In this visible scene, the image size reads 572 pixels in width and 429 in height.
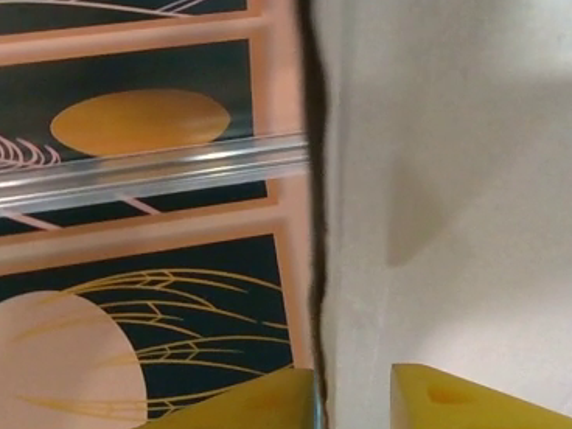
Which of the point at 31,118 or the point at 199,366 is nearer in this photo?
the point at 31,118

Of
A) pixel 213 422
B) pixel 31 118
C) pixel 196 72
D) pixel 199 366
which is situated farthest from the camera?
pixel 199 366

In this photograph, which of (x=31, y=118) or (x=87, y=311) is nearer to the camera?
(x=31, y=118)

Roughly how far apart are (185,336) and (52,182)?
232mm

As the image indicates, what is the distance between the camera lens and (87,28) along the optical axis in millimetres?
476

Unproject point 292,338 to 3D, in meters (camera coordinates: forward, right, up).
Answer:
(0.707, 0.009, -0.139)

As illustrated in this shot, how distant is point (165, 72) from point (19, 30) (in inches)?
5.02

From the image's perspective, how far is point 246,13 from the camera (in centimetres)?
48.5

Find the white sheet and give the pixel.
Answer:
(541,104)

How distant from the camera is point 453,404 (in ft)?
0.251

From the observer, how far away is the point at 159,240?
0.734 meters

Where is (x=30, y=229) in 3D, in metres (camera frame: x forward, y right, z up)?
(0.734, -0.293, -0.016)

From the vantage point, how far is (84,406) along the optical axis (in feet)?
2.258

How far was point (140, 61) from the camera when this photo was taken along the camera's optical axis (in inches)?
20.92

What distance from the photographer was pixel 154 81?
0.570 metres

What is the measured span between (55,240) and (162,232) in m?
0.121

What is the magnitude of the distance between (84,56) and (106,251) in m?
0.279

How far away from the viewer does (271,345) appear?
2.313 feet
